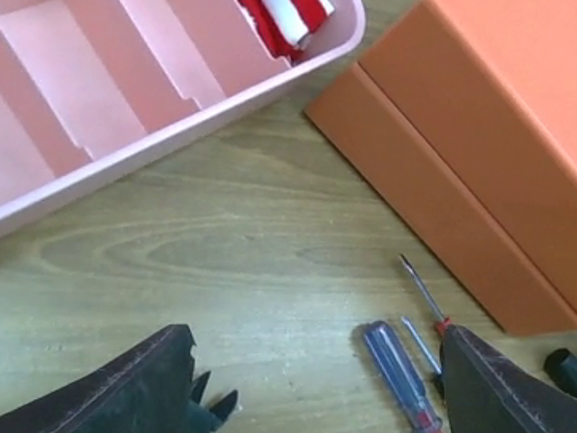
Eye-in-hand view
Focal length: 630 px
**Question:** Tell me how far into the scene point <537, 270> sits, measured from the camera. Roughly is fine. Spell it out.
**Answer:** thirty-nine centimetres

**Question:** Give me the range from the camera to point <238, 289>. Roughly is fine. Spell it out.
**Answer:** thirty-nine centimetres

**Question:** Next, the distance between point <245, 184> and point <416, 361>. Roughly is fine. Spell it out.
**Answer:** seventeen centimetres

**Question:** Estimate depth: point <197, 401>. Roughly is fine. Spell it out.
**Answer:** thirty-five centimetres

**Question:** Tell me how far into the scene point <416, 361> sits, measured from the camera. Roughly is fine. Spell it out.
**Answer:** forty-two centimetres

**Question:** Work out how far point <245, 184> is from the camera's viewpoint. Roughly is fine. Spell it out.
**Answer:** forty-one centimetres

